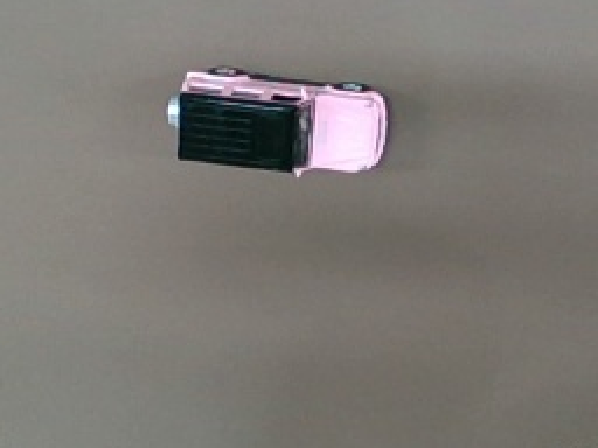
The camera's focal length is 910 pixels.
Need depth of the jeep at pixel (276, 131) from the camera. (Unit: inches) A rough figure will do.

21in

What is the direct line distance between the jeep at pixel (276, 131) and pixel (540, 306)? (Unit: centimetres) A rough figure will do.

22cm

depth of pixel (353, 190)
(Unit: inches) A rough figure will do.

23in

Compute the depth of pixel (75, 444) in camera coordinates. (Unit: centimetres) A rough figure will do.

70cm

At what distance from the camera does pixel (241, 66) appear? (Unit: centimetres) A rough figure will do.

57cm

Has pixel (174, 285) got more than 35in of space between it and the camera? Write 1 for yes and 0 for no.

0

